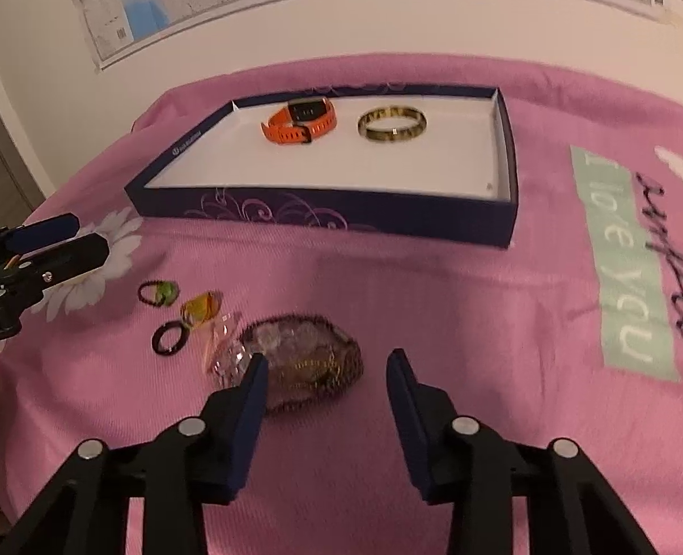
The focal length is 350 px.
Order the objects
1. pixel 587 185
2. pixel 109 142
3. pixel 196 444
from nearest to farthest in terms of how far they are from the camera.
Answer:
pixel 196 444 < pixel 587 185 < pixel 109 142

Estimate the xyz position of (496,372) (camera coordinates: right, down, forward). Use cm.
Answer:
(6.5, 4.0, 13.3)

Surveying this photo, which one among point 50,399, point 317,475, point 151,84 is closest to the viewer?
point 317,475

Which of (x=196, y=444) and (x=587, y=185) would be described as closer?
(x=196, y=444)

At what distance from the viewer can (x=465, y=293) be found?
0.16 meters

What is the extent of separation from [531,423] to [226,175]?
0.954 feet

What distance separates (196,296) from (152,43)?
55.0 cm

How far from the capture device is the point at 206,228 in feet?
0.79

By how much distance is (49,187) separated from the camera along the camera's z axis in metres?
0.99

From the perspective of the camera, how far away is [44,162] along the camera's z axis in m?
0.91

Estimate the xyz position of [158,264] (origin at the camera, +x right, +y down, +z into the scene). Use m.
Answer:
(-0.130, -0.009, 0.223)

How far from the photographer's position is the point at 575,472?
5.5 cm

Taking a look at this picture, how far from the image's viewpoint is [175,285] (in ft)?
0.67

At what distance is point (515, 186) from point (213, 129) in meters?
0.32

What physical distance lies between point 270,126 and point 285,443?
27.5cm

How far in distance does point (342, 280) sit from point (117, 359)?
0.459 feet

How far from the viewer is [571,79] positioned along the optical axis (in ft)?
0.90

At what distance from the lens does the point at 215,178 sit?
288mm

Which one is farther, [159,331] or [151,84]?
[151,84]

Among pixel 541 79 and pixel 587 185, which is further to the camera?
pixel 541 79

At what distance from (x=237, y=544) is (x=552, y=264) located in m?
0.20

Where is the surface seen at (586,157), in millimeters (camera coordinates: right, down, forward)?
(194, -93, 213)

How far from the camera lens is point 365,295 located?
0.17 metres
